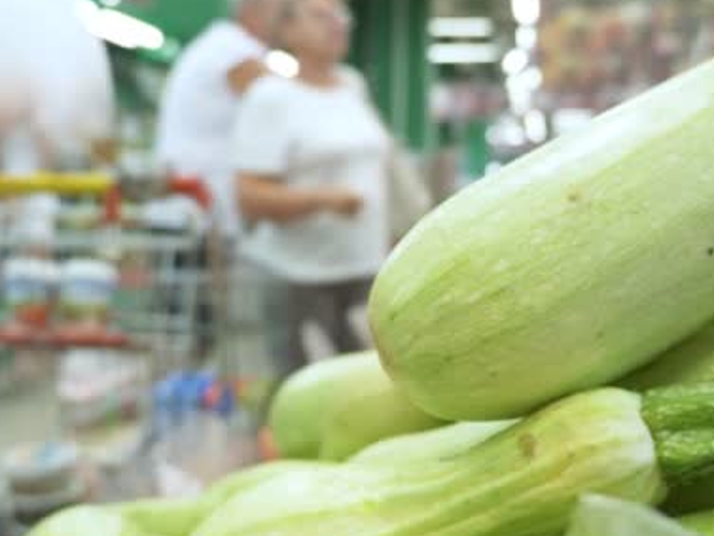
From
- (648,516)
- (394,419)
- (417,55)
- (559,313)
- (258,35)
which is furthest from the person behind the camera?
(417,55)

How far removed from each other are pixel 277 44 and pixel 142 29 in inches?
66.5

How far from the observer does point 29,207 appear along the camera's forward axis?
271 centimetres

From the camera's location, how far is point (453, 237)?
0.48m

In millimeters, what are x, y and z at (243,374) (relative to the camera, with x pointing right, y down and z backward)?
(-449, 422, -3851)

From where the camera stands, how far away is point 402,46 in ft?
34.7

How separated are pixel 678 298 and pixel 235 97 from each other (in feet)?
8.08

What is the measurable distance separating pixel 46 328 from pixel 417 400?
193 cm

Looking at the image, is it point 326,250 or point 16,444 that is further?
point 16,444

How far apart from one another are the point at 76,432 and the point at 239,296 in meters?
0.70

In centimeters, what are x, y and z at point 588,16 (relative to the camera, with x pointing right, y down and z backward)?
(84, -92, -339)

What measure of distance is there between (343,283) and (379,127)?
1.47 ft

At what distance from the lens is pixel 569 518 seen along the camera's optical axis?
0.45 m

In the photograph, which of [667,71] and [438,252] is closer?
[438,252]

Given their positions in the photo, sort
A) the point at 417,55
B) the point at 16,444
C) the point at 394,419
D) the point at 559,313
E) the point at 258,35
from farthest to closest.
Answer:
the point at 417,55
the point at 16,444
the point at 258,35
the point at 394,419
the point at 559,313

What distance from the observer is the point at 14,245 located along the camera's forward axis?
98.3 inches

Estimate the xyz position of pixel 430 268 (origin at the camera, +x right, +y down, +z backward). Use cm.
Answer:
(4, 0, -48)

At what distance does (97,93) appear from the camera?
156cm

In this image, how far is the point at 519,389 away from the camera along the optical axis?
0.47m

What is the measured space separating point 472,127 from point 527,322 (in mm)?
15181

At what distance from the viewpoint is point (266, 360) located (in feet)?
11.3

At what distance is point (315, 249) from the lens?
246 centimetres

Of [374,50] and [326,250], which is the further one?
[374,50]
